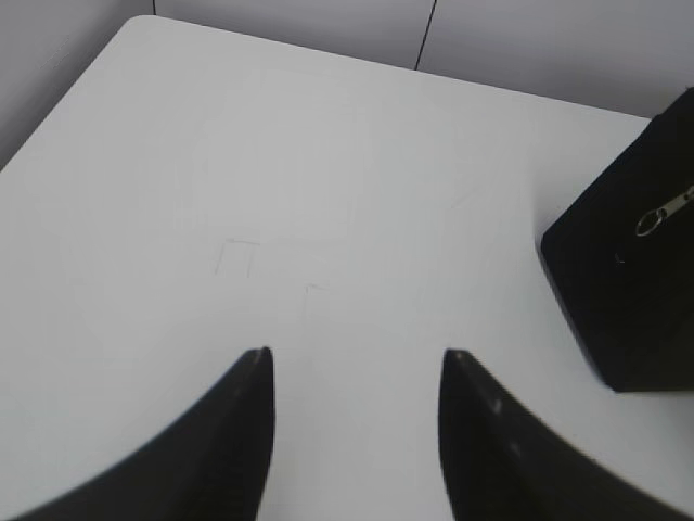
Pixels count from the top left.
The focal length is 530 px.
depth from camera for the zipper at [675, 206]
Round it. The zipper at [675, 206] sits about 33 centimetres away.
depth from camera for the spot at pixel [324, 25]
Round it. The spot at pixel [324, 25] sits about 64 centimetres away.
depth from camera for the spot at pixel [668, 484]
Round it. The spot at pixel [668, 484] sits about 35 centimetres away.
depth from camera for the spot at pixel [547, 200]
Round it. The spot at pixel [547, 200] sits about 52 centimetres away.
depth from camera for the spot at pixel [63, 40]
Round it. The spot at pixel [63, 40] sits about 50 centimetres away.
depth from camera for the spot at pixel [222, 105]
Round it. The spot at pixel [222, 105] sits about 53 centimetres away.
